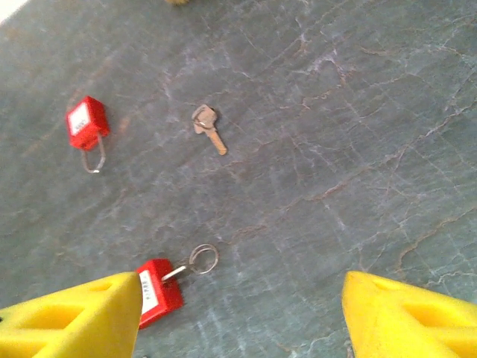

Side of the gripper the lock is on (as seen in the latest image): left
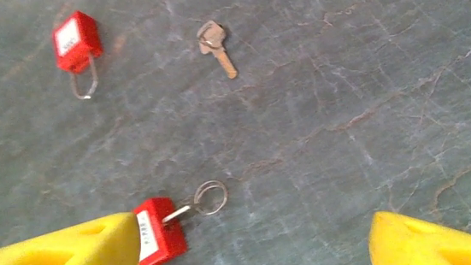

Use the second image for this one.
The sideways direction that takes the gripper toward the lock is left.
